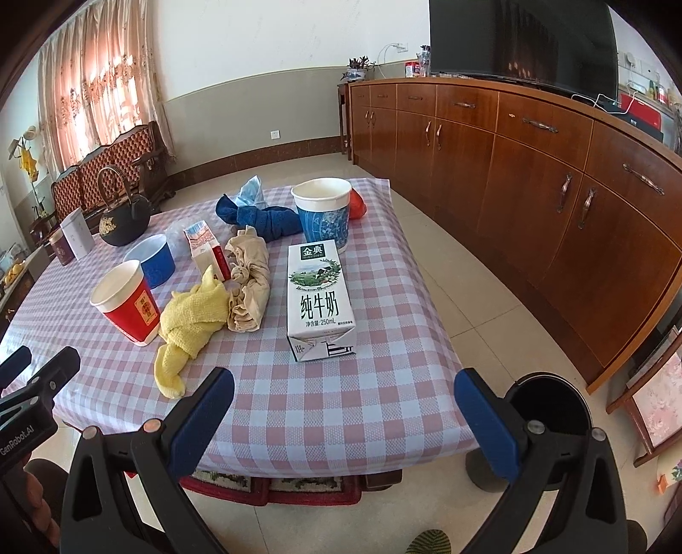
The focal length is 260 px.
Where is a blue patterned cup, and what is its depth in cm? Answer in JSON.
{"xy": [323, 200], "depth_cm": 26.7}
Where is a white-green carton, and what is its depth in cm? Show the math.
Pixel: (320, 320)
Endpoints: (287, 304), (347, 296)
Size in the image = sqrt((347 - 287)^2 + (304 - 296)^2) = 61 px
Actual size: about 5.1 cm
Depth = focal length * actual size / size in the image = 260 * 5.1 / 61 = 21.7 cm
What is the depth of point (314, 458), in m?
0.166
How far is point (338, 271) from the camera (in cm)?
24.7
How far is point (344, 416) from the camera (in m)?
0.181
